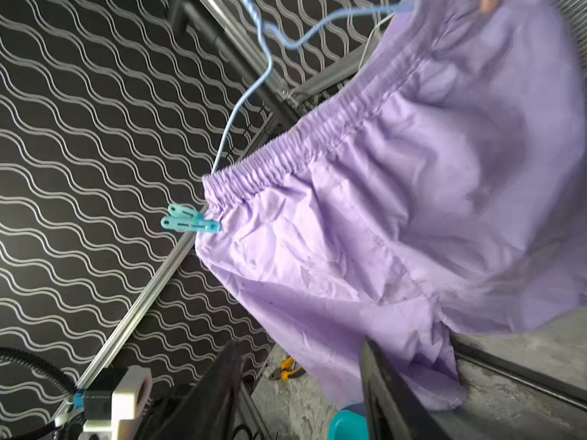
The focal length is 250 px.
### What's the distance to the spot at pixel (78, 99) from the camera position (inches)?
The depth is 20.1in.

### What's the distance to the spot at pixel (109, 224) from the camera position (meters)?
Close to 0.558m.

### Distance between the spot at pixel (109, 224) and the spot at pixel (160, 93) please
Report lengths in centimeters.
Best guess: 30.3cm.

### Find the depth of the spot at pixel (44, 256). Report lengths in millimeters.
About 511mm from the camera.

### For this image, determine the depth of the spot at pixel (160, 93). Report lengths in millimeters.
I'd estimate 585mm.

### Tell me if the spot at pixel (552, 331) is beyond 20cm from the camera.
Yes.

